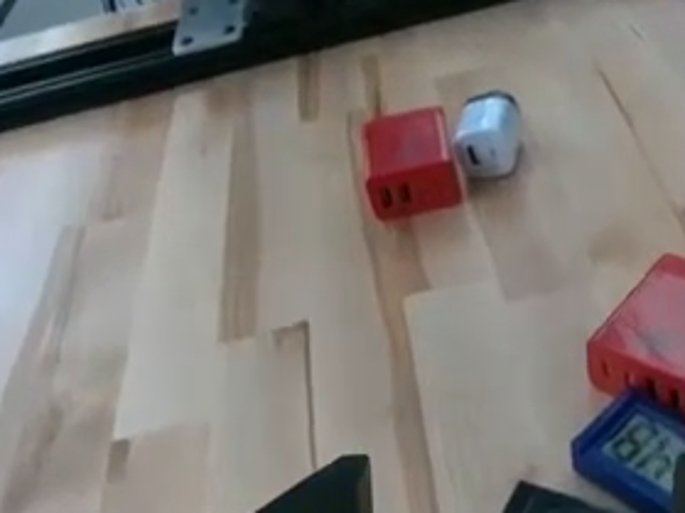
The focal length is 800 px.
Q1. Suppose this picture is shown in an ordinary, unmirrored preview. Does the red charger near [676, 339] appear on the left or right side of the small red block near [413, 177]?
A1. Right

Q2. To get the white plug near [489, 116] out of the picture by the longest sideways route, do I slide it left or right?
A2. Left

Q3. If this shot were displayed unmirrored, unlike a selfie preview, is the red charger on the left or right of the white plug?
A3. Right

Q4. Which is safer from a crop that removes the top part of the photo, the white plug or the red charger?
A4. The red charger

